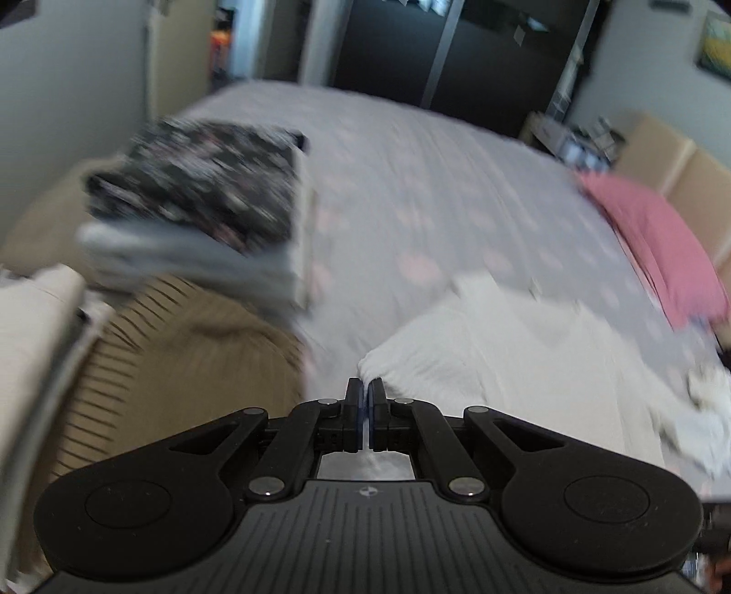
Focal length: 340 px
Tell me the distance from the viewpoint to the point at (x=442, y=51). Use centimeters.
178.0
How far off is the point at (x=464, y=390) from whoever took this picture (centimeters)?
39.7
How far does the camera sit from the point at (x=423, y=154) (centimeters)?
88.7
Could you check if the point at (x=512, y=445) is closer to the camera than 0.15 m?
Yes
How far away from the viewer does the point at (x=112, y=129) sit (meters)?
1.227
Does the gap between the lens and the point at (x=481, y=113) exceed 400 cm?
No
